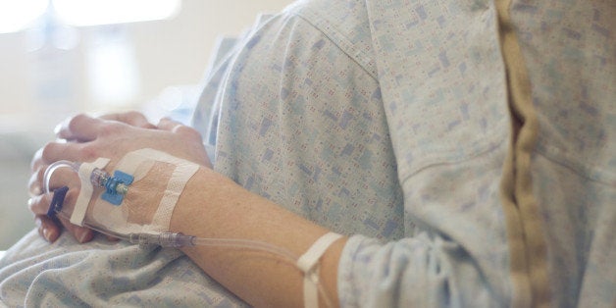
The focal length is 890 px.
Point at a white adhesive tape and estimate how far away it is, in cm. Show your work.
Location: (85, 189)
Endpoints: (75, 224), (98, 158)
Span in the image = sqrt((98 - 75)^2 + (224 - 158)^2) = 70 px
Physical span: about 5.5 cm
Distance = focal length * physical span / span in the image = 890 * 5.5 / 70 = 69.9 cm
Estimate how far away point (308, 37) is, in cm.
70.1
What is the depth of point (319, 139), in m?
0.68
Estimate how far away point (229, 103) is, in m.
0.72
